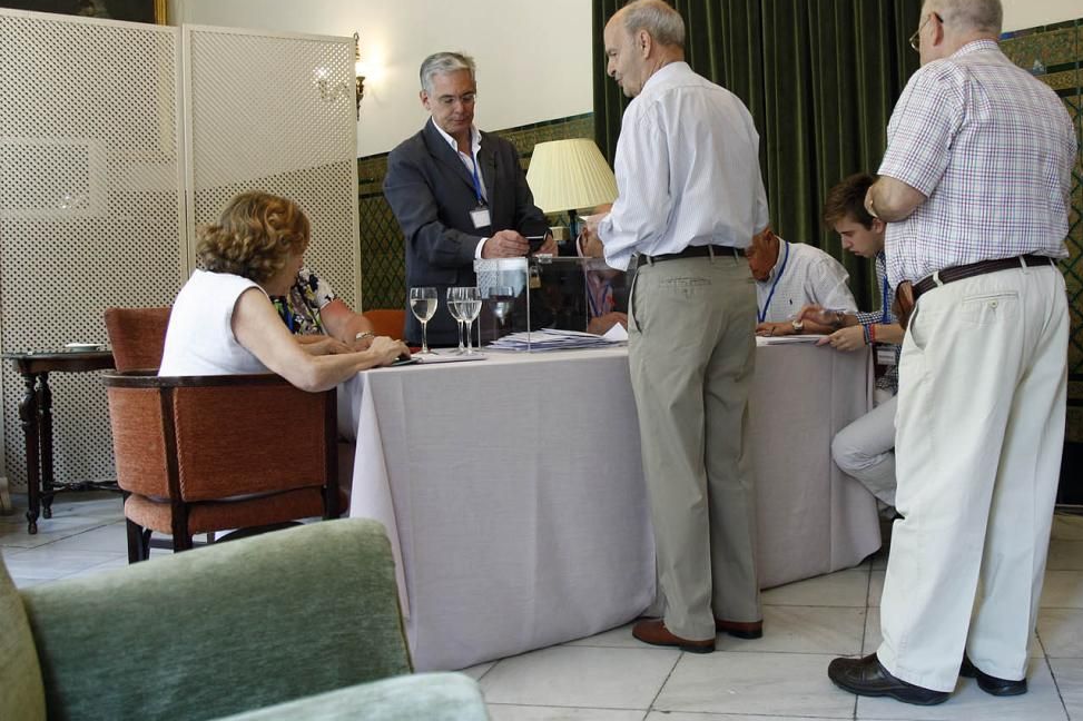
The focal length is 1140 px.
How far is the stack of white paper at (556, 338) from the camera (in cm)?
325.4
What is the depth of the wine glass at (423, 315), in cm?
310.5
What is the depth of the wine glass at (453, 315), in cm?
312.5
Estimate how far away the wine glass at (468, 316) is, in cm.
312.1
